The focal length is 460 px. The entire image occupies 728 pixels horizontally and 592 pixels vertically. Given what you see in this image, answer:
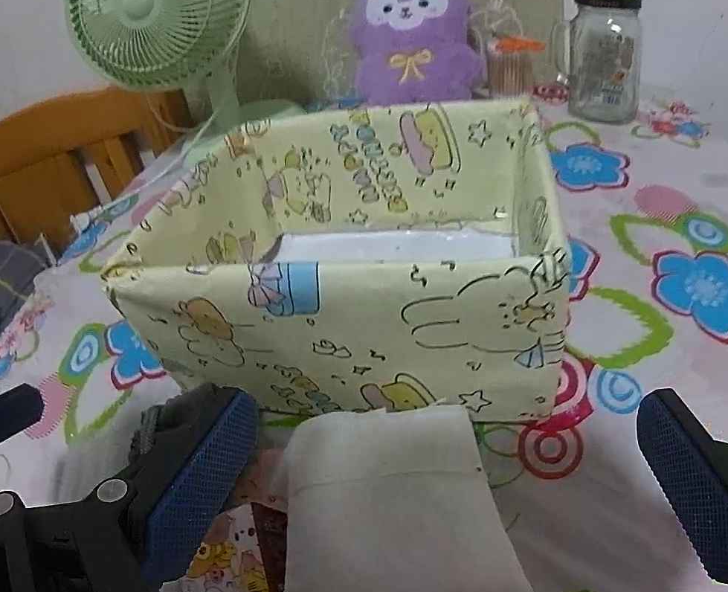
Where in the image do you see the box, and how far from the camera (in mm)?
(375, 317), 158 mm

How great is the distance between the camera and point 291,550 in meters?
0.133

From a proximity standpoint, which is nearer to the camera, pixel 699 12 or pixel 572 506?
pixel 572 506

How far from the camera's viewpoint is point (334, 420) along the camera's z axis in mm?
171

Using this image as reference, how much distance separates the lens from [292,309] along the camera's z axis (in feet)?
0.539

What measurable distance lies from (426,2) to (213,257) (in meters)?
0.363

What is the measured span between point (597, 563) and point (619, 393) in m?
0.088

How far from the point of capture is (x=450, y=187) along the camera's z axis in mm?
277

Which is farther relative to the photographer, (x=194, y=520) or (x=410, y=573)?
(x=410, y=573)

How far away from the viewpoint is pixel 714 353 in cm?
19.2

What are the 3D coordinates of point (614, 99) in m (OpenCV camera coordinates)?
(0.250, -0.201, 0.384)

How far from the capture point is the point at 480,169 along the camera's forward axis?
265 mm

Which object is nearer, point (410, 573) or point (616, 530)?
point (410, 573)

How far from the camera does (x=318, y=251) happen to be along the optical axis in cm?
31.6

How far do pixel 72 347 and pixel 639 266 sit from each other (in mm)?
420

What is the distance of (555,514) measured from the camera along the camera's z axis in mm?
164

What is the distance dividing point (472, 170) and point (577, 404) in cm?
15.1

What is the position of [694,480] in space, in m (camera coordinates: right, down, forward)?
(0.064, 0.039, 0.069)
